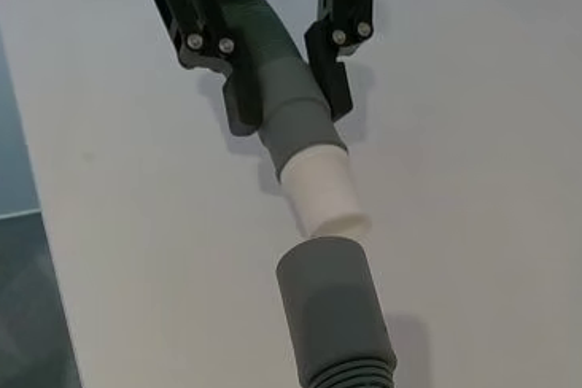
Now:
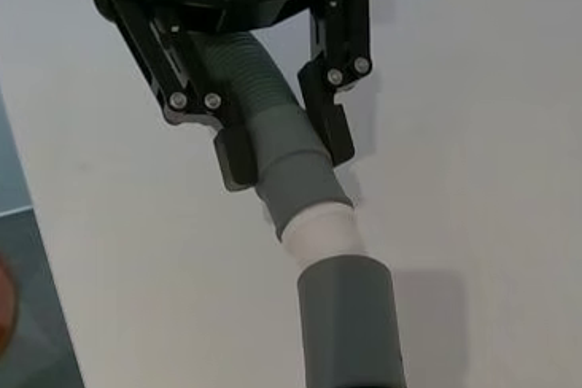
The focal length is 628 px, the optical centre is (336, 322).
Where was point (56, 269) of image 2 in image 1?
[53, 252]
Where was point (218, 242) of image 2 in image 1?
[214, 238]
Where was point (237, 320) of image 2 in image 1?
[229, 312]
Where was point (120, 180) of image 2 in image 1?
[121, 173]
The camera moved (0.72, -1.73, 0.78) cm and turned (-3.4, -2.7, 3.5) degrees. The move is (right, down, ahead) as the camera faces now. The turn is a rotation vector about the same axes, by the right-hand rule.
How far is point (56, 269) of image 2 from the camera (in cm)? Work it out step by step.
Match in image 1: (53, 252)
Lens distortion: small
Without the rotation = (53, 252) rotated by (3.4, 2.7, -3.5) degrees = (81, 232)
Shift in y = 232 − 269 = -37 px
Pixels from centre = 232 − 322 = -90 px
Depth = (focal length × move down − pixels from centre × move ahead) / shift = (628 × (-1.73) − (-90) × 0.78) / (-37) = (-1086.44 − (-70.2)) / (-37) = -1016.24 / (-37) = 27.5 cm
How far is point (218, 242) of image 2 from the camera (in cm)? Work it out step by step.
Match in image 1: (214, 238)
Lens distortion: small
Without the rotation = (214, 238) rotated by (3.4, 2.7, -3.5) degrees = (237, 207)
Shift in y = 207 − 242 = -35 px
Pixels from centre = 207 − 322 = -115 px
Depth = (focal length × move down − pixels from centre × move ahead) / shift = (628 × (-1.73) − (-115) × 0.78) / (-35) = (-1086.44 − (-89.7)) / (-35) = -996.74 / (-35) = 28.5 cm
